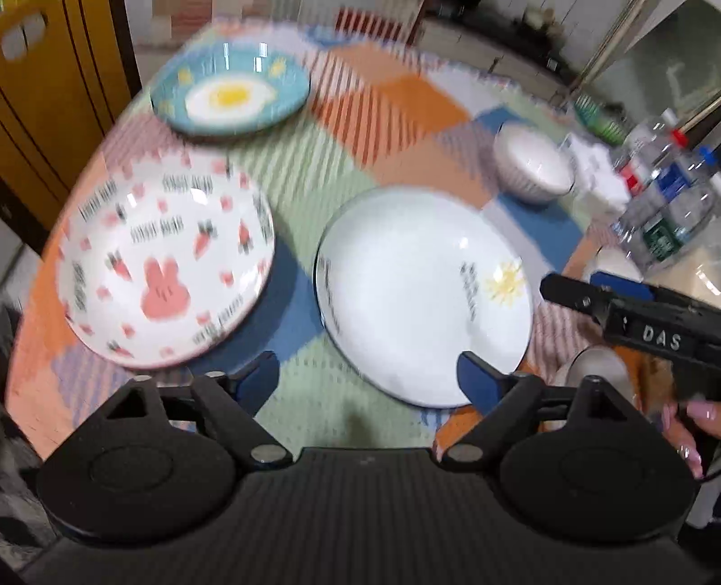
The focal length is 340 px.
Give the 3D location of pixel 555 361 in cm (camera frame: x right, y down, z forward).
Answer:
(20.3, 8.9, 31.0)

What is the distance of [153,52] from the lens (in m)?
1.028

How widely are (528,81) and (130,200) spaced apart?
59.69 inches

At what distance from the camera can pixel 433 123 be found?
1.408 ft

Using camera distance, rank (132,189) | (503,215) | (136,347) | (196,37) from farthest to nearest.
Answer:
(196,37) > (503,215) > (132,189) > (136,347)

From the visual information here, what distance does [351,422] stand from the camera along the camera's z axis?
0.793 feet

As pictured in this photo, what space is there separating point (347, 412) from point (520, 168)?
312 mm

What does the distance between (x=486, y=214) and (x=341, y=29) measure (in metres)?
1.139

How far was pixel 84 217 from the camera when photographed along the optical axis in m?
0.221

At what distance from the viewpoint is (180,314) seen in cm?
23.5

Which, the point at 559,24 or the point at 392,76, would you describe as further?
the point at 559,24

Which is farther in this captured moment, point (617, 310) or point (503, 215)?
point (503, 215)

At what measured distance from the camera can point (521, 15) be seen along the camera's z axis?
3.837 feet

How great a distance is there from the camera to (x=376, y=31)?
3.440 ft

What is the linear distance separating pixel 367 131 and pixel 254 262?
0.755 feet

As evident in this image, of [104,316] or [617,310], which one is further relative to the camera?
[104,316]

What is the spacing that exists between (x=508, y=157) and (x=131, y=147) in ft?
1.429

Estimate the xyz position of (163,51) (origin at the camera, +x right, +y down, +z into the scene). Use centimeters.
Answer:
(-89.6, -101.2, 103.8)

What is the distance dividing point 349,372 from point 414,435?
0.244 feet

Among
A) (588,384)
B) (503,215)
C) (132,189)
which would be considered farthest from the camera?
(503,215)

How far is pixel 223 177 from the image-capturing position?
0.277m

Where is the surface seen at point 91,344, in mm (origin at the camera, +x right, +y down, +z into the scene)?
(-202, 49, 184)

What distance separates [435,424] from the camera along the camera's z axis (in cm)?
25.5
